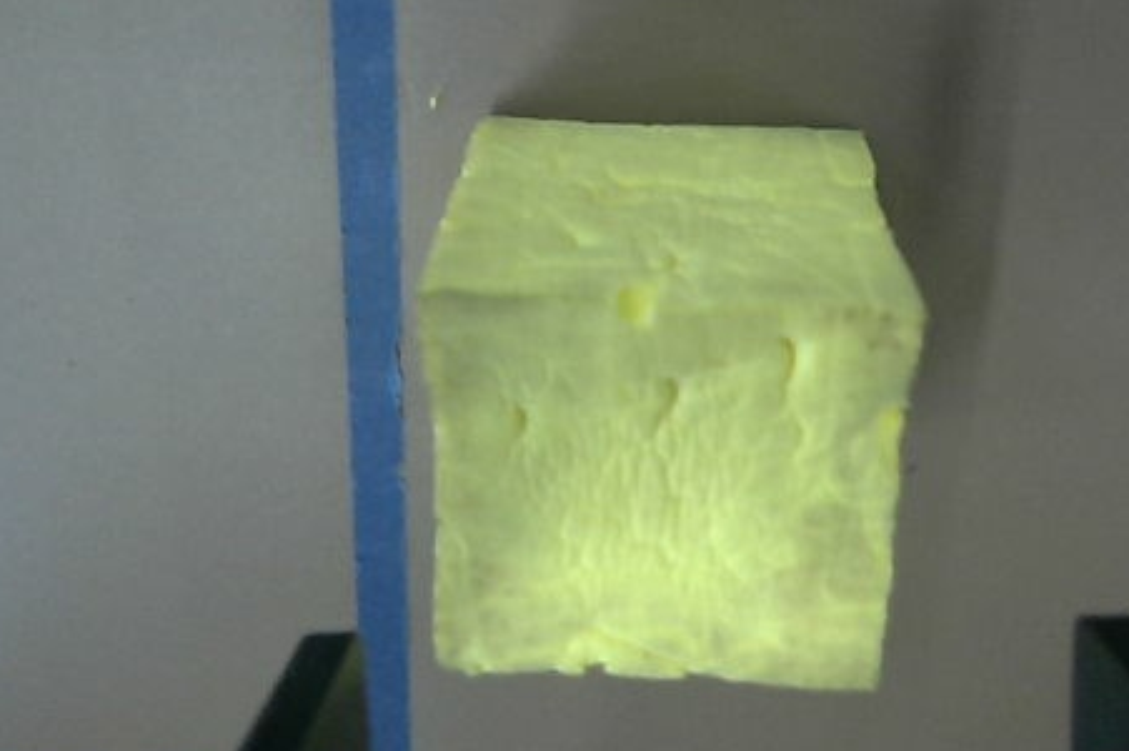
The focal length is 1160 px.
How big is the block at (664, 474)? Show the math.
Real span ≈ 8.1 cm
Opposite edges: (655, 678), (680, 125)
Span in the image = √((680 − 655)² + (678 − 125)²) = 554 px
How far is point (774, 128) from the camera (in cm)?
18.6
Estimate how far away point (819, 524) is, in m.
0.145
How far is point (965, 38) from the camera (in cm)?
18.0
